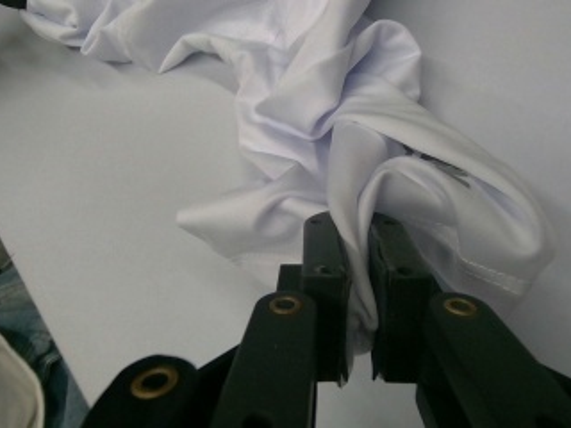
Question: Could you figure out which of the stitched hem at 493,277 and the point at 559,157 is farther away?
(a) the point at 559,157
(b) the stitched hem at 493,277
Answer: (a)

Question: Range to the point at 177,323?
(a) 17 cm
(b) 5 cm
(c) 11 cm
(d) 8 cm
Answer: (a)

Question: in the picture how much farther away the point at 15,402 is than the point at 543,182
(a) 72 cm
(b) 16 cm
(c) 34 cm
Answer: (b)

